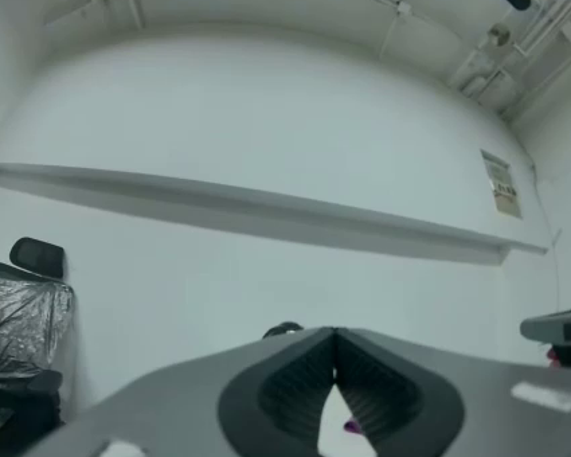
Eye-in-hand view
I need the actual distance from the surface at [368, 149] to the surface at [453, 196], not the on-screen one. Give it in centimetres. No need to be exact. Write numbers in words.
Forty-seven centimetres
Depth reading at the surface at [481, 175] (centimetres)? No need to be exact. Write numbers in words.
Eighty centimetres
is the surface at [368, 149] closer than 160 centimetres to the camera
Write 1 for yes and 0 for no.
1
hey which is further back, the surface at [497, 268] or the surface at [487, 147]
The surface at [487, 147]
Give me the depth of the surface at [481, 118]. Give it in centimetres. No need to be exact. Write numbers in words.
One hundred centimetres
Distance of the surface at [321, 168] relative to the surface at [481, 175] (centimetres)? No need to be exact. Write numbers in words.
Ninety-eight centimetres
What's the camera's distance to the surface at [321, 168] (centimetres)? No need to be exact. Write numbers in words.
Seventy-three centimetres
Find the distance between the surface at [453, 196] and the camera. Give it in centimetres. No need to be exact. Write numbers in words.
Seventy-three centimetres
